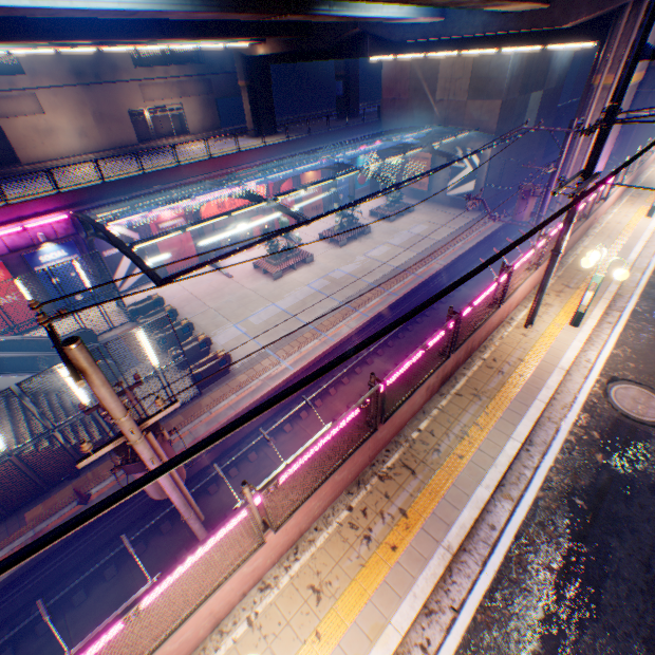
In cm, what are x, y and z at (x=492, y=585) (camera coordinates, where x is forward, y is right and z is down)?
(533, 259, 403)

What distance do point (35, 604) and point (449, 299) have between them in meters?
24.7

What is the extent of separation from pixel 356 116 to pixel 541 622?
167 ft

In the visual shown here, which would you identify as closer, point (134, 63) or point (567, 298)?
point (567, 298)

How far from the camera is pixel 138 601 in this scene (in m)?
3.38

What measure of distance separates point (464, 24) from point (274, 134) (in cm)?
2362

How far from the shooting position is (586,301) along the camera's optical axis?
9.15 meters

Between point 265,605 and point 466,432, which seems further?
point 466,432

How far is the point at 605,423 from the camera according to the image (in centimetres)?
745

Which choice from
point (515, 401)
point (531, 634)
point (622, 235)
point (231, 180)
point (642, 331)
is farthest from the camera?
point (231, 180)

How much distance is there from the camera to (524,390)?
8011 millimetres

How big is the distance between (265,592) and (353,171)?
20.9 metres

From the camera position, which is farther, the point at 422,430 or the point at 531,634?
the point at 422,430

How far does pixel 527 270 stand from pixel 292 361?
11780mm

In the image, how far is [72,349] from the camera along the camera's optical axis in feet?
13.0

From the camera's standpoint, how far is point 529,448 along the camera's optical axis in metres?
7.07

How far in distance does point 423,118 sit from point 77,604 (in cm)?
3997

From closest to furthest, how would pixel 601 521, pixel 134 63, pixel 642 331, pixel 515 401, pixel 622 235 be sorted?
pixel 601 521, pixel 515 401, pixel 642 331, pixel 622 235, pixel 134 63

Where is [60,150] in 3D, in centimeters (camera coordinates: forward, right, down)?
(3401, -2697, -1792)

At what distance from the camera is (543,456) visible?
693 centimetres

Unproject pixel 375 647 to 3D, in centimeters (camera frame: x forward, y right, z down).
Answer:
(470, 66, 440)

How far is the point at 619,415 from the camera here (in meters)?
7.58

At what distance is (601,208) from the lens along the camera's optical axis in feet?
48.2
